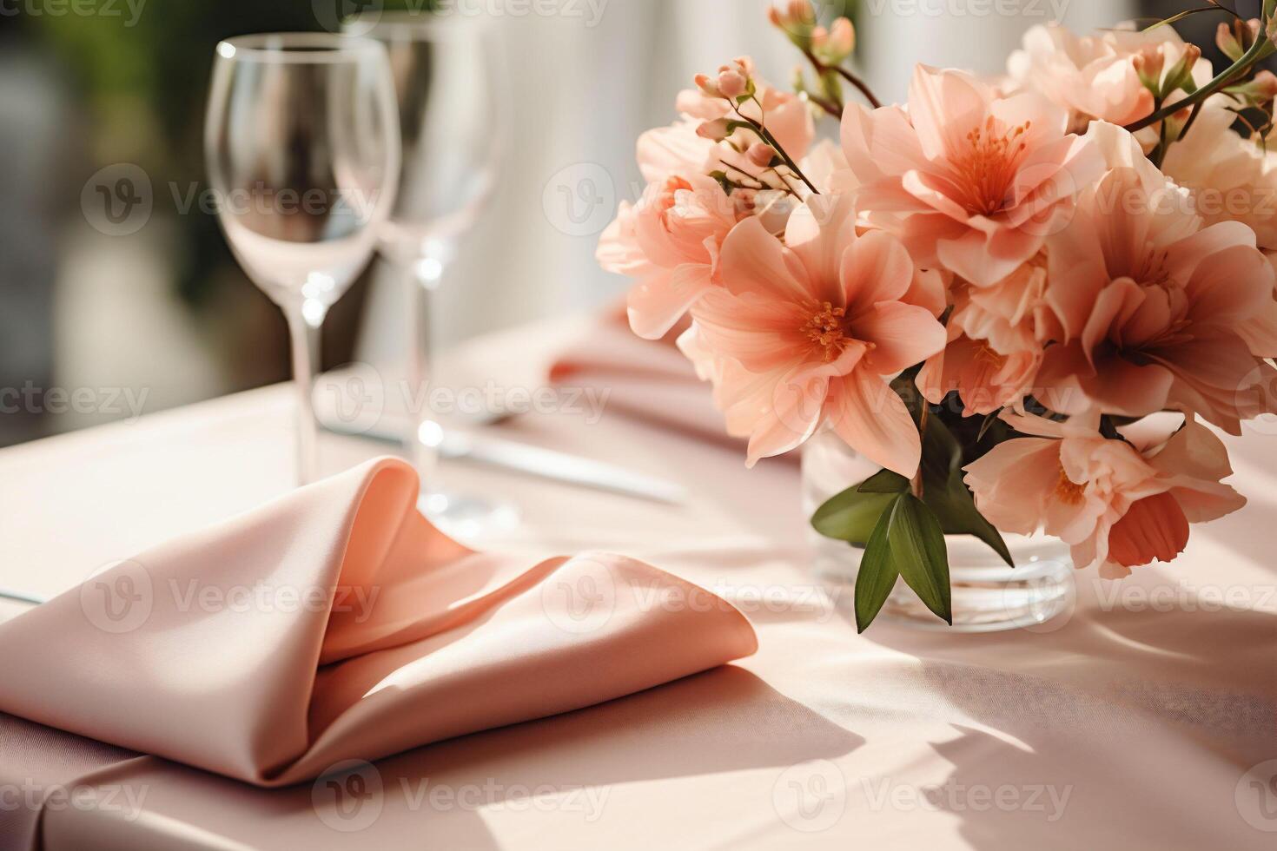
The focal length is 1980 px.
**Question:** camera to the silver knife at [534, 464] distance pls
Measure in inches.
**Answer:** It's 33.4in away.

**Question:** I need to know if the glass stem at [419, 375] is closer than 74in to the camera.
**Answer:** yes

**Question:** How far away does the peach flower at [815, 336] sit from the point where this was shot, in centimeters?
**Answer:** It's about 61.6cm away.

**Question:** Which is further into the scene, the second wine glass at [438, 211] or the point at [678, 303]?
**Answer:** The second wine glass at [438, 211], I'd say.

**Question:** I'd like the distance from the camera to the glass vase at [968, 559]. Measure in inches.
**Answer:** Around 26.3in.

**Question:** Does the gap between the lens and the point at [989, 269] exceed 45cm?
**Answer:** yes

